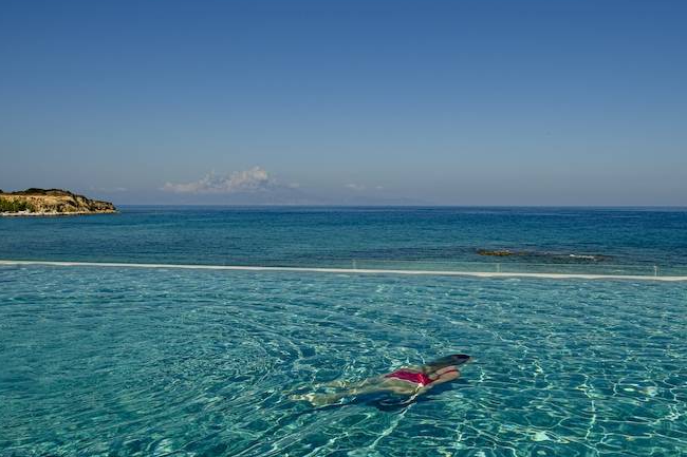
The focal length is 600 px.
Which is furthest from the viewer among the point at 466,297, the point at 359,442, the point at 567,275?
the point at 567,275

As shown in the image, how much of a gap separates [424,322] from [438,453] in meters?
5.43

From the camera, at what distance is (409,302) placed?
12490 millimetres

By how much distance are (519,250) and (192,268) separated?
19.6 meters

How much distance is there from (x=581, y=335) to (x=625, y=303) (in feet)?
11.0

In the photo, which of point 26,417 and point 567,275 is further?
point 567,275

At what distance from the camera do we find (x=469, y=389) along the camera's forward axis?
665 centimetres

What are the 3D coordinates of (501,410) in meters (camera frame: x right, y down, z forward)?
(1.64, 1.89, 5.98)

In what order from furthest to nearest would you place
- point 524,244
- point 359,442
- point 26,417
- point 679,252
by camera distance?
point 524,244, point 679,252, point 26,417, point 359,442

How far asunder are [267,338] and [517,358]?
3889 millimetres

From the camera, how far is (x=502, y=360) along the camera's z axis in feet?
25.5

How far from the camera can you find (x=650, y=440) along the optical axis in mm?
5005

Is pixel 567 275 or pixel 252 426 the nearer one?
pixel 252 426

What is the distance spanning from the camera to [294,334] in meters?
9.80

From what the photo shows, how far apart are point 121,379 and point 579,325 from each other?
7.02m

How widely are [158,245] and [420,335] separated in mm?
32503

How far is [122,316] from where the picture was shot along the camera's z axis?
11.8m

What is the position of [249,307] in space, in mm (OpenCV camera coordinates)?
(-1794, 1607, 12285)

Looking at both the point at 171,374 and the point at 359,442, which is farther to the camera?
the point at 171,374

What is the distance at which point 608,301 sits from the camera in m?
12.0

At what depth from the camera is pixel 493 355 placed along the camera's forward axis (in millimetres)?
8076

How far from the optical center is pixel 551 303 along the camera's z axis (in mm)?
11969

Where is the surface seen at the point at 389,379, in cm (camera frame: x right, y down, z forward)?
(56, 179, 698)
